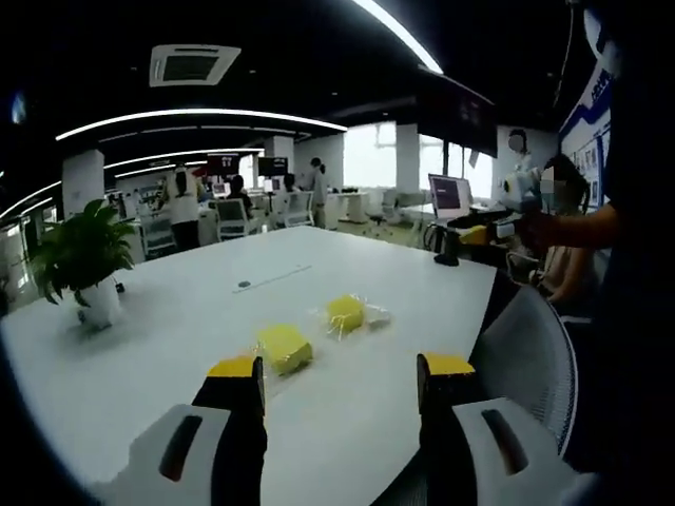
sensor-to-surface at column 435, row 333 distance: 412 mm
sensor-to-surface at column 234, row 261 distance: 800 mm
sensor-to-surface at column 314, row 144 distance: 6194 mm
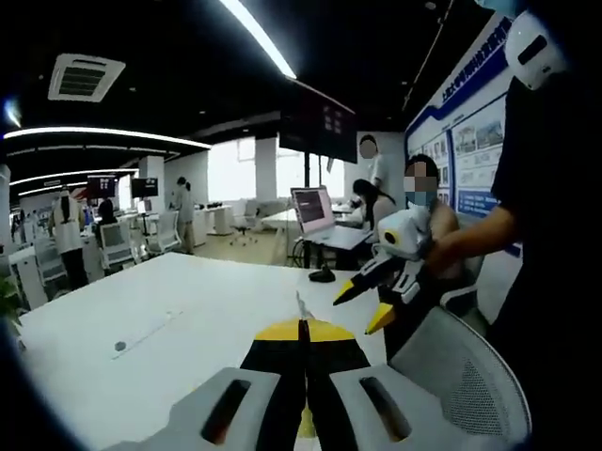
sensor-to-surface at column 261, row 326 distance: 457 mm
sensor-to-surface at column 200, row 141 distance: 4785 mm
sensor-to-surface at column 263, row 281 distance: 727 mm
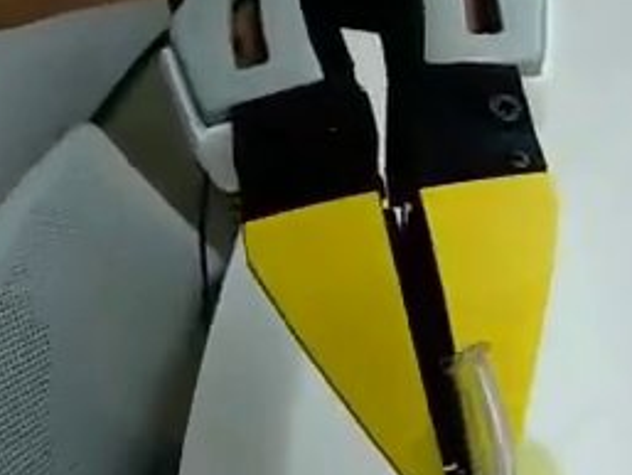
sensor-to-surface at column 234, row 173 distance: 88 mm
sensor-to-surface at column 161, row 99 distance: 2103 mm
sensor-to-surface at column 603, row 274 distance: 356 mm
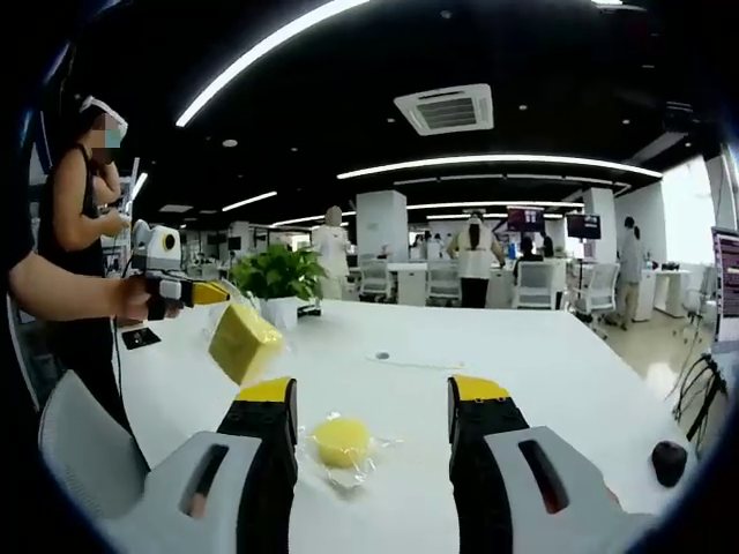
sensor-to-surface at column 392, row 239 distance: 5645 mm
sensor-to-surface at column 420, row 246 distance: 5847 mm
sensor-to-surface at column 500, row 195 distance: 5434 mm
